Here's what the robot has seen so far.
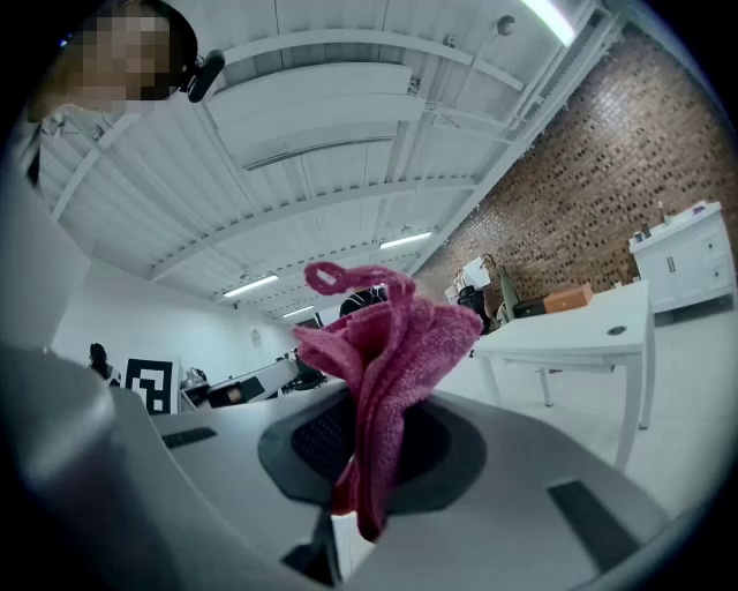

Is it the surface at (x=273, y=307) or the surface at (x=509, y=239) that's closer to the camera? The surface at (x=509, y=239).
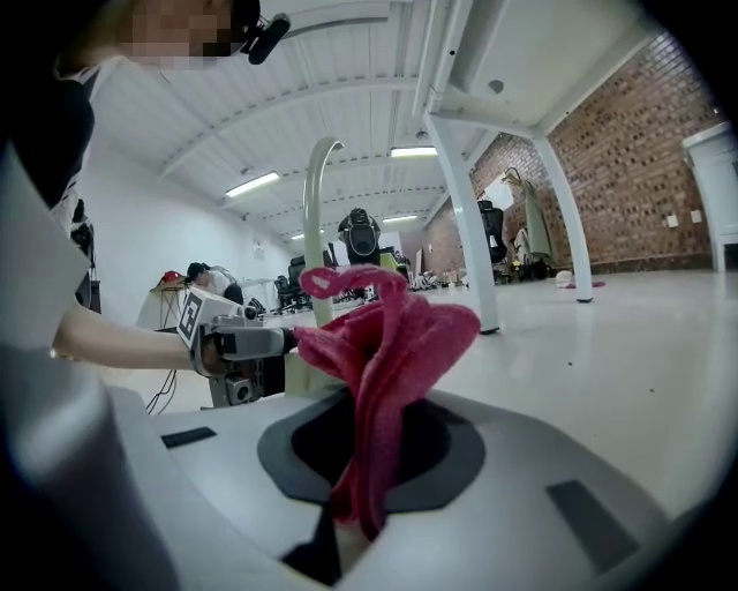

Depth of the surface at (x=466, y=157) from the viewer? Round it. Around 2.9 metres.
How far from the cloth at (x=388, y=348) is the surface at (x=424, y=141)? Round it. Around 4.1 metres.
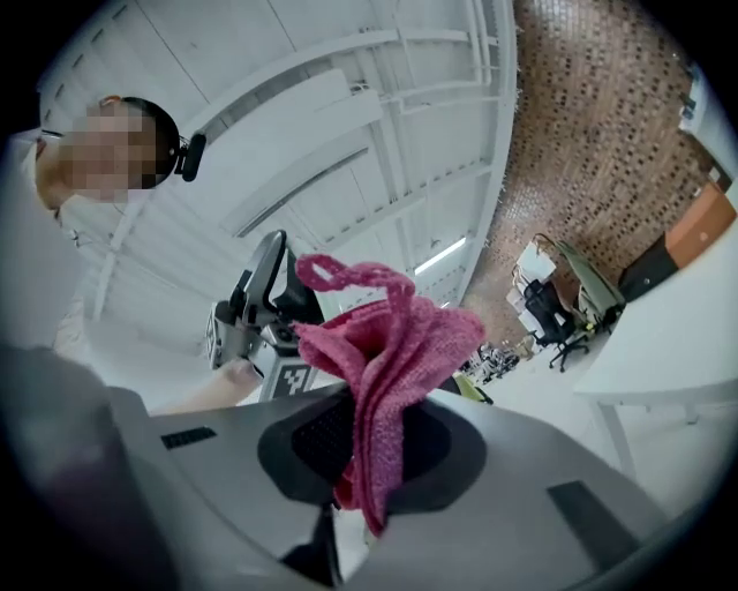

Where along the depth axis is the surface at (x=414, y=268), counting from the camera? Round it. Around 2.9 metres.
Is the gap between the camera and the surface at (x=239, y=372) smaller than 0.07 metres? No.
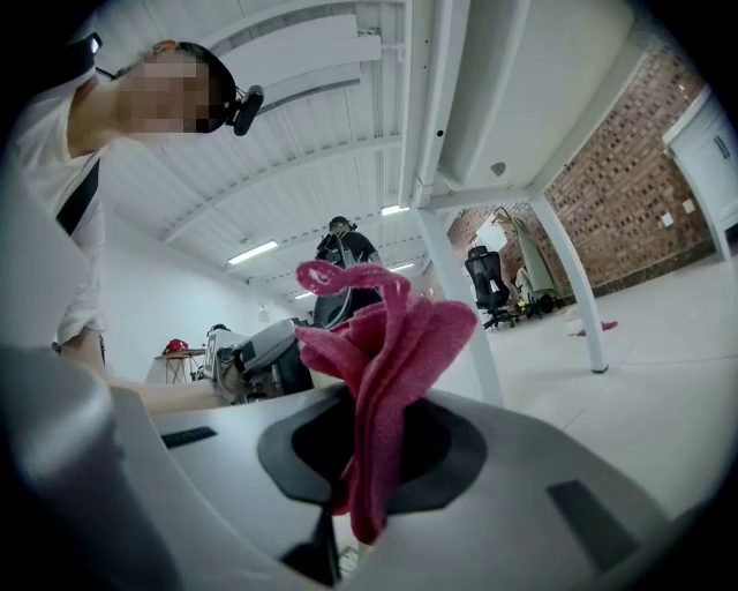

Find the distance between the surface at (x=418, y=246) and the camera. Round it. Around 5.5 metres.
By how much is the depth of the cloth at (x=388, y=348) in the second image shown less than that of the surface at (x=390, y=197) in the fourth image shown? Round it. 3.1 metres.
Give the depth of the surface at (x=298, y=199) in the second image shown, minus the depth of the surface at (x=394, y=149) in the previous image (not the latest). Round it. 2.5 metres.
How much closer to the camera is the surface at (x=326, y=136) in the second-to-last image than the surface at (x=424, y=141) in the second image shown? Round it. 1.6 metres.
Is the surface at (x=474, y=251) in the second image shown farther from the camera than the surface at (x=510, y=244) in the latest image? No.
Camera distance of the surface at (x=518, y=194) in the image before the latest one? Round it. Around 1.9 metres.
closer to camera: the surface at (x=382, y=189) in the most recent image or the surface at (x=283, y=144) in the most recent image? The surface at (x=283, y=144) in the most recent image.
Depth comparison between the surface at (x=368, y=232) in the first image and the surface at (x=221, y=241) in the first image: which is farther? The surface at (x=368, y=232) in the first image.
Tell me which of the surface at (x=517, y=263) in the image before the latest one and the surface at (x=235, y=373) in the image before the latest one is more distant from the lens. The surface at (x=517, y=263) in the image before the latest one.
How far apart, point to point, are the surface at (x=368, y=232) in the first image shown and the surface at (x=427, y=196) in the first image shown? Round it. Around 1.4 metres.
